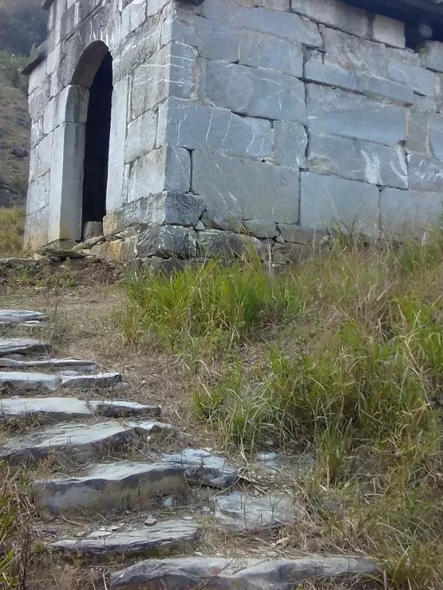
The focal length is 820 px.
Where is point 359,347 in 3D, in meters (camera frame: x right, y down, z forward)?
(0.62, 0.24, 3.72)

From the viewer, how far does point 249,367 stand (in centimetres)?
409

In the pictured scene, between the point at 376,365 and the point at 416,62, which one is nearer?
the point at 376,365

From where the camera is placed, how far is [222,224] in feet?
21.5

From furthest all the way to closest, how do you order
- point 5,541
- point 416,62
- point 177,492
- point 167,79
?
point 416,62 → point 167,79 → point 177,492 → point 5,541

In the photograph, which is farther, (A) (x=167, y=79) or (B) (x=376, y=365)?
(A) (x=167, y=79)

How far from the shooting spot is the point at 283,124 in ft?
22.5

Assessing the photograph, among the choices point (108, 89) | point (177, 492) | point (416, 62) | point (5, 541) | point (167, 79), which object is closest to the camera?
point (5, 541)

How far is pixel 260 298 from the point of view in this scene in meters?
4.79

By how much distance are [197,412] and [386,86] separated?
15.5 ft

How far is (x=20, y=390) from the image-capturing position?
3.80 metres

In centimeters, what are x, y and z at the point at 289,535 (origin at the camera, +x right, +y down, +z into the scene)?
(23, 81, 286)

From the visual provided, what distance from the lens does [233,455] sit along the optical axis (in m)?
3.40

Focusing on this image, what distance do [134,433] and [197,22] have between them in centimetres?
418

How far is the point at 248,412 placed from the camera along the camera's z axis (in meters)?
3.55

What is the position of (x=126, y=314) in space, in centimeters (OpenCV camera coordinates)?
(-58, 11, 513)

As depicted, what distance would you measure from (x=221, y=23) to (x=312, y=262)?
7.74ft

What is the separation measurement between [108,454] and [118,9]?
5561mm

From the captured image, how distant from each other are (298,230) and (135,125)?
1644 millimetres

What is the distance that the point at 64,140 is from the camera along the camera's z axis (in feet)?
28.5

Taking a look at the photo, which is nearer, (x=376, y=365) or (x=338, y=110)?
(x=376, y=365)

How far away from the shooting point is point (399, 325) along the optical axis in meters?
3.94

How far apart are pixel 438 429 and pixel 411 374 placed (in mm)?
316
